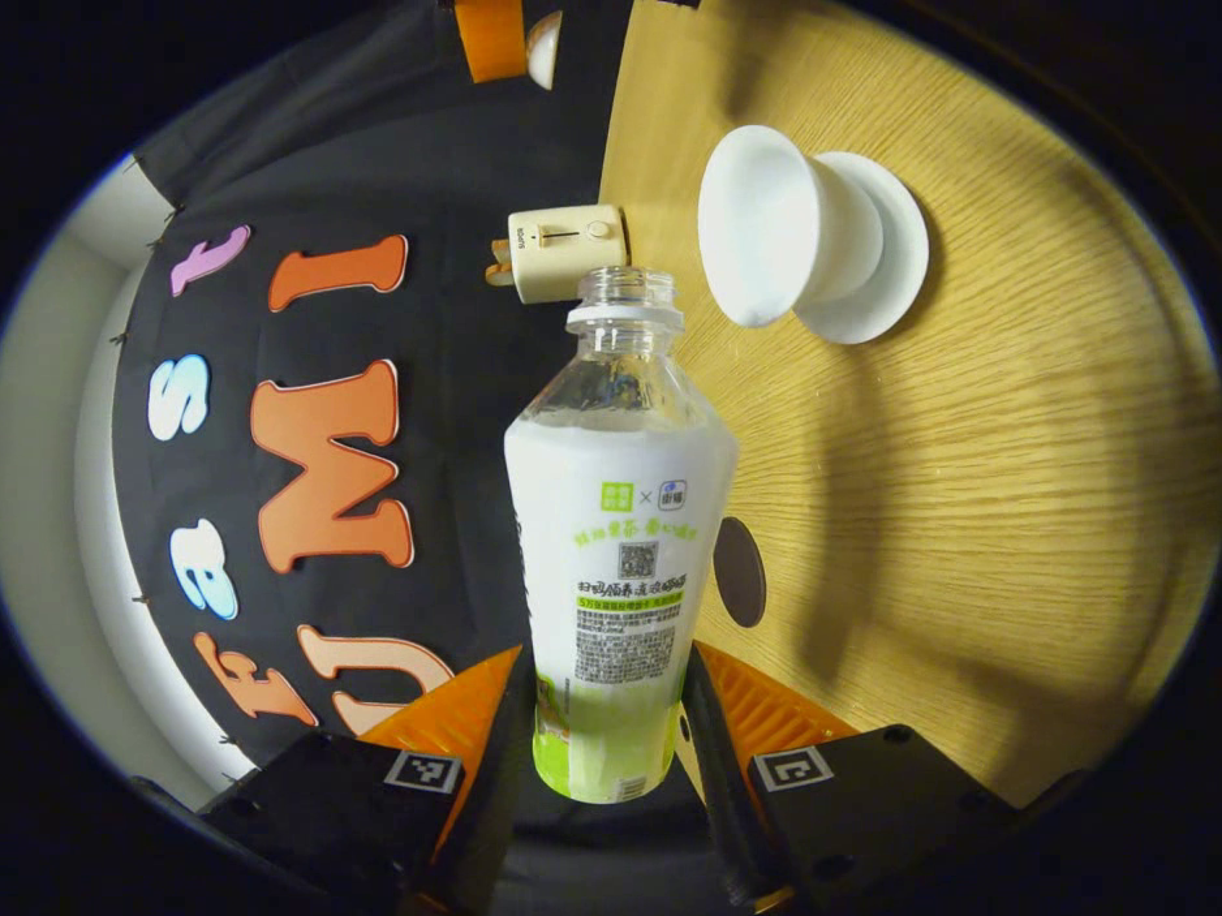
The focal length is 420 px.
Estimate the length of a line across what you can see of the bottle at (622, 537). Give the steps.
Real size ≈ 4.8 cm
Edge pixels: (516, 515), (712, 557)
Size in the image = √((712 - 516)² + (557 - 515)²) = 200 px
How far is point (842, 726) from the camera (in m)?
0.074
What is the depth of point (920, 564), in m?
0.131
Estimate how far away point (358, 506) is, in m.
0.599
